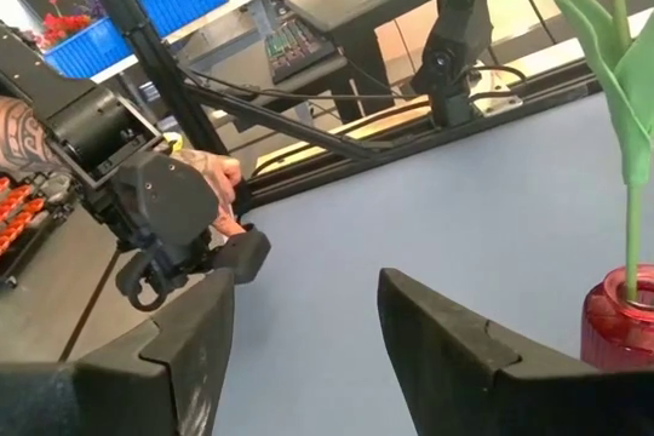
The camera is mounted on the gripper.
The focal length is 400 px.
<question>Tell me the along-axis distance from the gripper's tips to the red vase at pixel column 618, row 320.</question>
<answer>It's 8 centimetres.</answer>
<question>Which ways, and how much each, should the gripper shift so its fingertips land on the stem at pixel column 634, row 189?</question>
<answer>15 centimetres right, 1 centimetre up and 8 centimetres forward from the fingertips.</answer>
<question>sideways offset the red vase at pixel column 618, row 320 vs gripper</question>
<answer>My estimate is 17 centimetres right.</answer>
